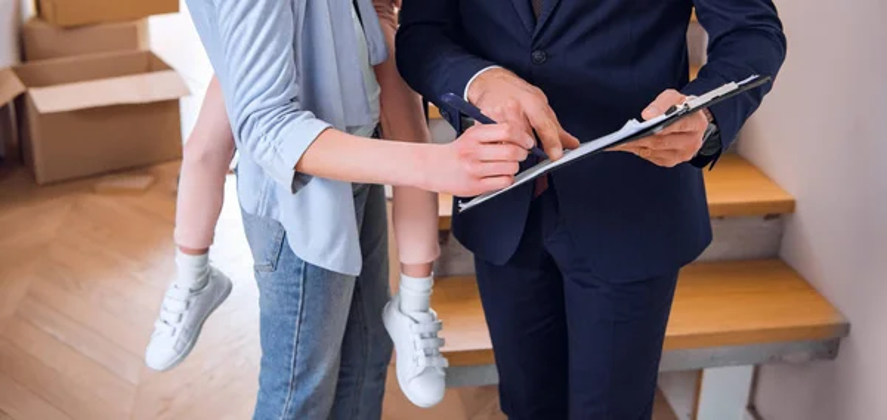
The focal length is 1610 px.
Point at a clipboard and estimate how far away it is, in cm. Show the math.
Position in the image: (627, 135)
Opposite edges: (459, 206), (769, 79)
Span in pixels = √((769 − 459)² + (206 − 79)²) = 335 px
Real span ≈ 32.7 cm
Depth = focal length × real span / span in pixels = 1610 × 32.7 / 335 = 157.2 cm
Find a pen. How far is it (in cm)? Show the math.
Position in the image: (481, 117)
Opposite edges: (444, 95), (547, 156)
Span in pixels = √((547 − 444)² + (156 − 95)²) = 120 px
Real span ≈ 12.2 cm
Depth = focal length × real span / span in pixels = 1610 × 12.2 / 120 = 163.7 cm
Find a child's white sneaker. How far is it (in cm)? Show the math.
Position in the image: (417, 352)
Opposite edges: (398, 295), (432, 404)
Span in pixels = √((432 − 398)² + (404 − 295)²) = 114 px
Real span ≈ 13.6 cm
Depth = focal length × real span / span in pixels = 1610 × 13.6 / 114 = 192.1 cm
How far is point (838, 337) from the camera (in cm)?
237.3
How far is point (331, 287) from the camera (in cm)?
181.1
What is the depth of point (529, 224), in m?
1.861
